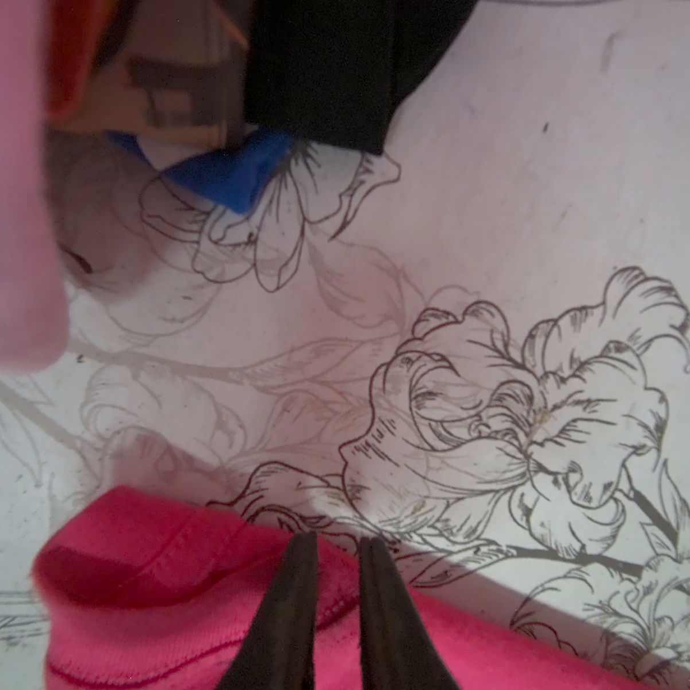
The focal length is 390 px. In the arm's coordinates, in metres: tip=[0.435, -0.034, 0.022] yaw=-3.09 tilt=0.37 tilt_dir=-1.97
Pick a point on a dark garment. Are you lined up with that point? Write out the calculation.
Dark garment: pixel (341, 56)
Spot straight below the gripper: (340, 545)
Error right in the image ~ -0.002 m
Error up in the image ~ 0.100 m
Image right, in the arm's axes = (cos(yaw), sin(yaw)) = (cos(-3.09), sin(-3.09)) = (-0.999, -0.052)
Image up, in the arm's axes = (-sin(yaw), cos(yaw)) = (0.052, -0.999)
Move = error right * image right + error up * image up = -0.002 * (-0.999, -0.052) + 0.100 * (0.052, -0.999) = (0.007, -0.100) m
New position = tip + move = (0.435, -0.034) + (0.007, -0.100) = (0.442, -0.134) m
Distance to move = sqrt(0.007**2 + (-0.100)**2) = 0.100 m
Lined up (within 0.02 m)? 0.100 >= 0.02, so no
